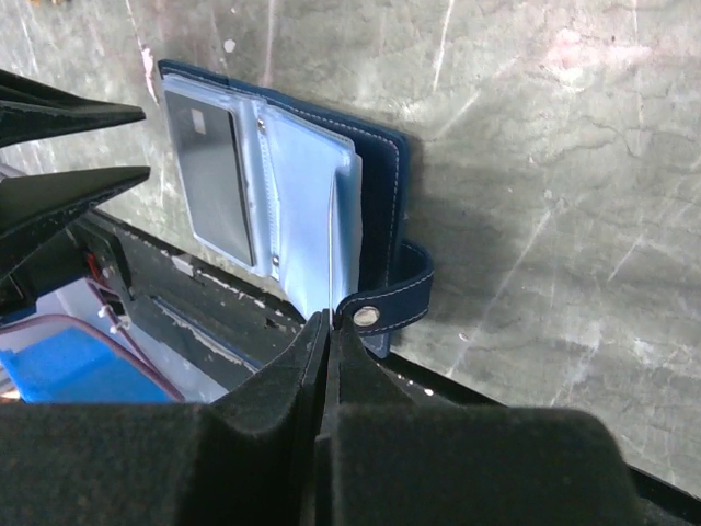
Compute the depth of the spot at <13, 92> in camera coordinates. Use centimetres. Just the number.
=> 21.9
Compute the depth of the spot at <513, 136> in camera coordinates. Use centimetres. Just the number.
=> 13.7
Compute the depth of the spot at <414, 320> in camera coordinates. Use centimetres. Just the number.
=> 17.5
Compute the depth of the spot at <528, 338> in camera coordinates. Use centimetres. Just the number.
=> 16.5
